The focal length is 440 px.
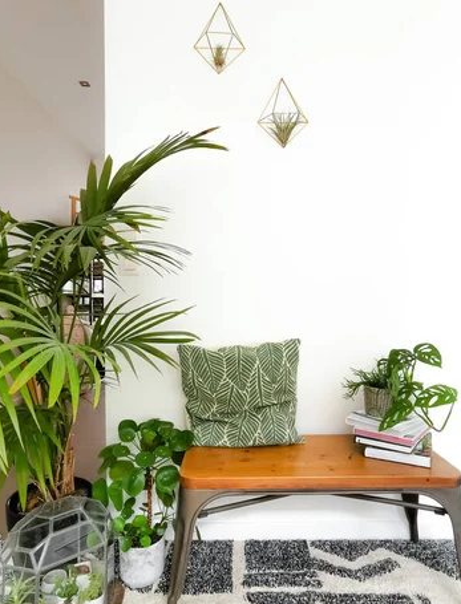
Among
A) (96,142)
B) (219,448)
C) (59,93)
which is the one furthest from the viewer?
(96,142)

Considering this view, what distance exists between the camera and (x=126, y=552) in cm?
147

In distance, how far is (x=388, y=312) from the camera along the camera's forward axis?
1821 millimetres

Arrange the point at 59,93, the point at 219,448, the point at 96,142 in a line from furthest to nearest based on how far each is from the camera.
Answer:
the point at 96,142
the point at 59,93
the point at 219,448

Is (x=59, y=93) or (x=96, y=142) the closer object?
(x=59, y=93)

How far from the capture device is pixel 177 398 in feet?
6.02

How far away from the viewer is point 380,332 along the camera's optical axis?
182cm

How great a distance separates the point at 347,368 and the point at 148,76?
1.43 meters

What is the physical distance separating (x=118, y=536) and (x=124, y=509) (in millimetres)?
94

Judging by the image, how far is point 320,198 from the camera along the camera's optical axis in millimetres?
1818

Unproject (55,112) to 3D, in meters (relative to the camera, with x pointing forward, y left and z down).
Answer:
(5.37, 2.08, -2.25)

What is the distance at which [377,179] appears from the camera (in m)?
1.82

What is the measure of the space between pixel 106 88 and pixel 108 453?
1.40 m

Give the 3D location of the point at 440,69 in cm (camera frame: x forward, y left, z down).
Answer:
(182, -85, -94)

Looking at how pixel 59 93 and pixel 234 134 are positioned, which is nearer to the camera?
pixel 234 134

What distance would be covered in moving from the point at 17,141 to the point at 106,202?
4.31 m

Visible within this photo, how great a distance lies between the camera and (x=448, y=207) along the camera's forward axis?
182cm

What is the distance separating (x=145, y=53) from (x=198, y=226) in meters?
0.72

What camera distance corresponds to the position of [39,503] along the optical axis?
4.83 feet

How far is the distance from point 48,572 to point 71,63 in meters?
4.31

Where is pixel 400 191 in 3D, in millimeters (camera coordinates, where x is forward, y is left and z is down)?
(1822, -696, -449)

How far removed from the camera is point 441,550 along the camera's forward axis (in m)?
1.68
